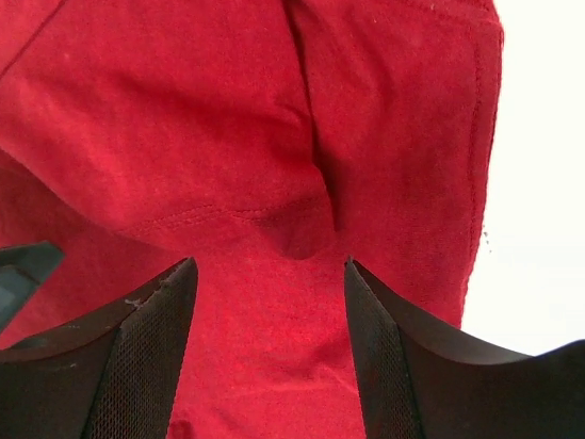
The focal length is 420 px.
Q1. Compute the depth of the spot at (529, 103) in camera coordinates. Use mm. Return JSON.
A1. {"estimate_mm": 150}

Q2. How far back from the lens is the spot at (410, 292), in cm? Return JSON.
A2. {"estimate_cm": 18}

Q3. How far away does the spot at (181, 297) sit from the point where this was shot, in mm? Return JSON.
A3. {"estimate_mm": 128}

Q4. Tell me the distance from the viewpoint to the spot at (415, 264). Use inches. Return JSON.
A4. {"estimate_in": 7}

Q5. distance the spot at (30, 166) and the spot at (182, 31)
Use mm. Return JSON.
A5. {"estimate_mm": 98}

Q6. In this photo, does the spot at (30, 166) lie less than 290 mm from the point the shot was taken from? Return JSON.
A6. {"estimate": true}

